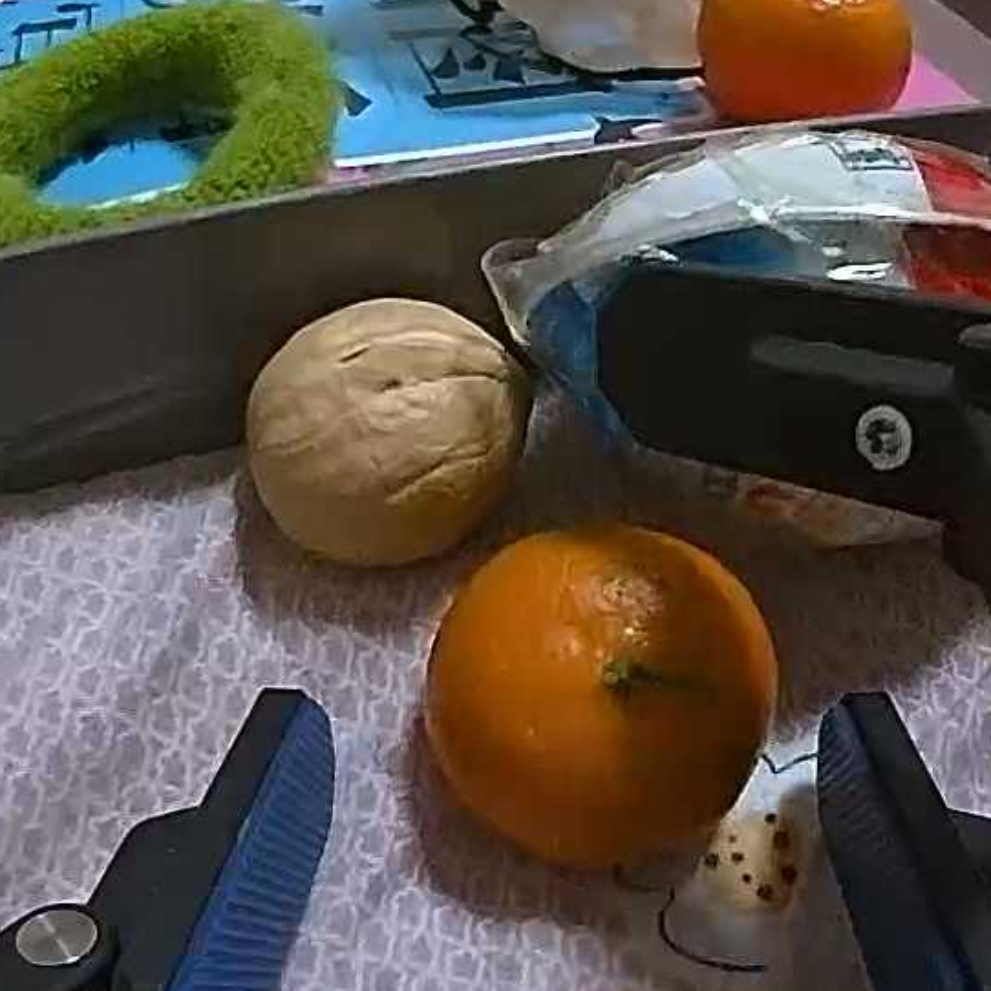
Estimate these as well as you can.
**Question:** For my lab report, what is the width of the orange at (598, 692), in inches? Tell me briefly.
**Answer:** The breadth of the orange at (598, 692) is about 1.4 in.

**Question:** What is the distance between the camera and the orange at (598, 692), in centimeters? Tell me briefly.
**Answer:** From where the picture was taken, the orange at (598, 692) is about 10.7 cm away.

